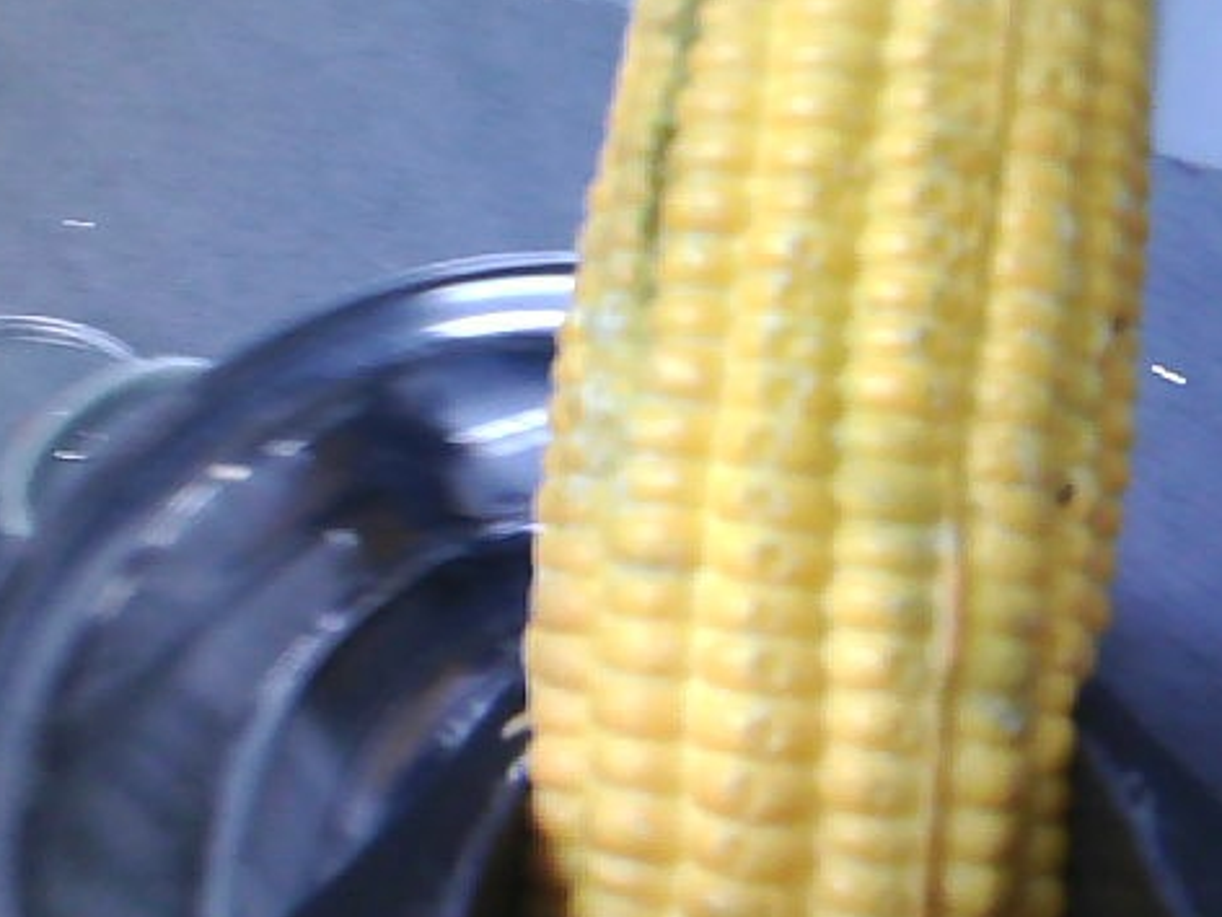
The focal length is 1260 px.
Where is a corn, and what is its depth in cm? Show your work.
Pixel: (829, 503)
Opposite edges: (554, 412), (1124, 462)
Apparent span = √((1124 - 554)² + (462 - 412)²) = 572 px
Physical span ≈ 4.0 cm
Distance = focal length × physical span / apparent span = 1260 × 4.0 / 572 = 8.8 cm
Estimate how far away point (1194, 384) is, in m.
0.465
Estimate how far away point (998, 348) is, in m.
0.083
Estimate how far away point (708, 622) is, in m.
0.081
